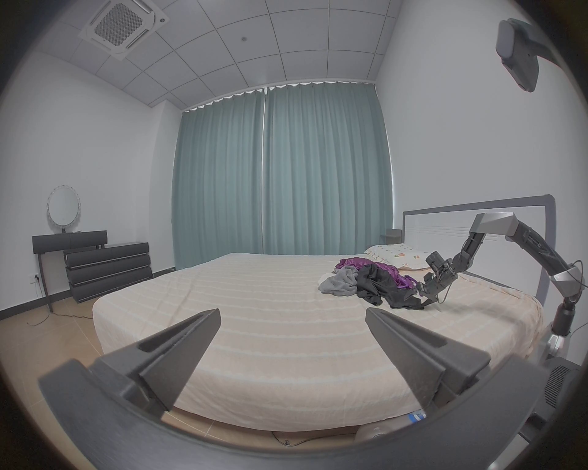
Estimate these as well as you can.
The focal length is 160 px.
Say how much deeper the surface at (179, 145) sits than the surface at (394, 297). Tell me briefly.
The surface at (179, 145) sits deeper in the scene than the surface at (394, 297), by 1.58 m.
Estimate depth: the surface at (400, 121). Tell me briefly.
The surface at (400, 121) appears at a camera distance of 1.34 m.
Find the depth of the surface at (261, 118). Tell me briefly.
Looking through the camera, the surface at (261, 118) is about 1.94 m away.
